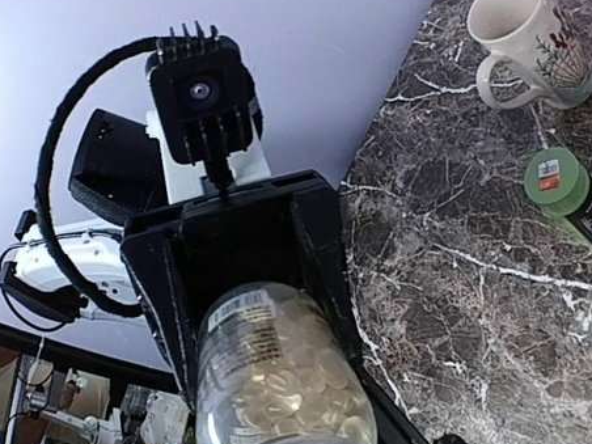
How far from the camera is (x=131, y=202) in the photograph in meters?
0.26

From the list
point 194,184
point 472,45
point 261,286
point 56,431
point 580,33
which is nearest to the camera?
point 261,286

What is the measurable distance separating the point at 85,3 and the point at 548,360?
73.8 centimetres

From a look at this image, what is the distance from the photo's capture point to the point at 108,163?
252mm

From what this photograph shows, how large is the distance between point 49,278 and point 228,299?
0.35m

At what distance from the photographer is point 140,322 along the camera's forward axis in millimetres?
761

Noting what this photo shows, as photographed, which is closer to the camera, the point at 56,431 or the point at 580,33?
the point at 580,33

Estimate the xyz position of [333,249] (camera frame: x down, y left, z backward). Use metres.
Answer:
(0.011, -0.015, -0.175)

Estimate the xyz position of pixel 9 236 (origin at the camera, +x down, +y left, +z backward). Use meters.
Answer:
(0.021, 0.460, -0.621)

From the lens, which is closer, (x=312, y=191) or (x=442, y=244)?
(x=312, y=191)

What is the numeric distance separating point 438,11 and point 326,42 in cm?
20.3

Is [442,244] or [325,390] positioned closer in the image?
[325,390]

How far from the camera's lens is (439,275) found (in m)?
0.51

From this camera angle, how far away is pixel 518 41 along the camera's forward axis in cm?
34.9

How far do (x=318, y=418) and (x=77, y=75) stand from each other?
65.4 cm

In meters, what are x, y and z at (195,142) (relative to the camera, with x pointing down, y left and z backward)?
(-0.032, 0.040, -0.173)

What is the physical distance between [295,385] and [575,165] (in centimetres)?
28.9

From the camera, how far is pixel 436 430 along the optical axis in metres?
0.42

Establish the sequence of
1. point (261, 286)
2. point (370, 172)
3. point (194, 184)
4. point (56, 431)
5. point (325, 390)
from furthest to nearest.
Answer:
point (56, 431)
point (370, 172)
point (194, 184)
point (261, 286)
point (325, 390)

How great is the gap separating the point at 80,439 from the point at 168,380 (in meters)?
0.74

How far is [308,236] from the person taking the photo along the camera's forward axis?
17.9cm

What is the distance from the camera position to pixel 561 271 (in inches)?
14.72

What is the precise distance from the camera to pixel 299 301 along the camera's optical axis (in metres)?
0.15
